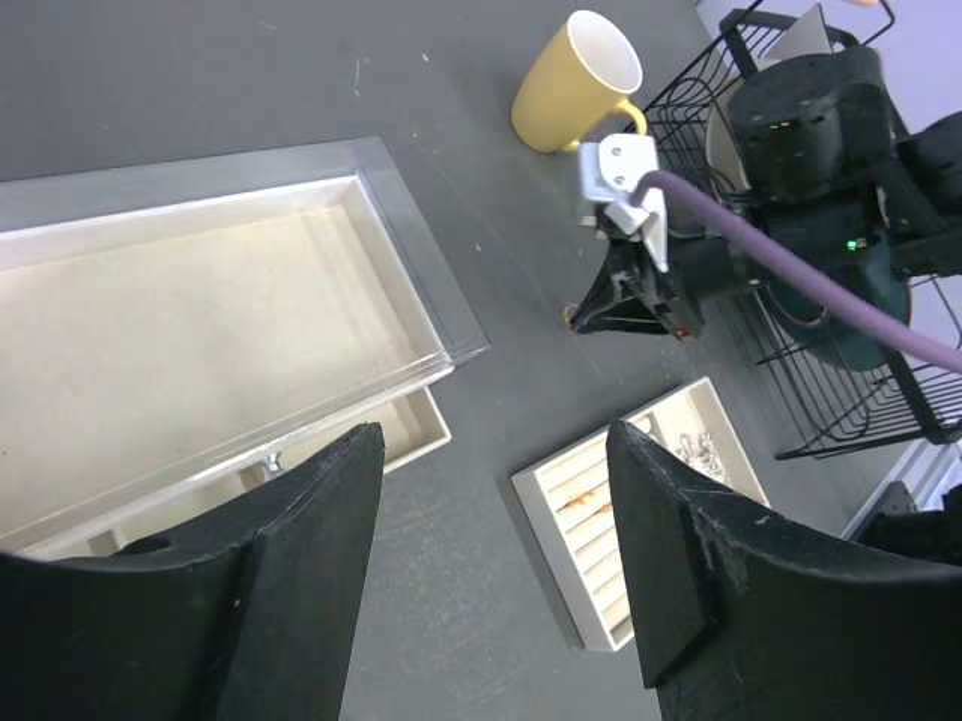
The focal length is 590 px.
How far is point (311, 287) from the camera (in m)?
0.339
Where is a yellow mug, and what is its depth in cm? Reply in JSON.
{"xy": [582, 78], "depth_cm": 47.0}
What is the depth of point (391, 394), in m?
0.326
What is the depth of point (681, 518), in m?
0.089
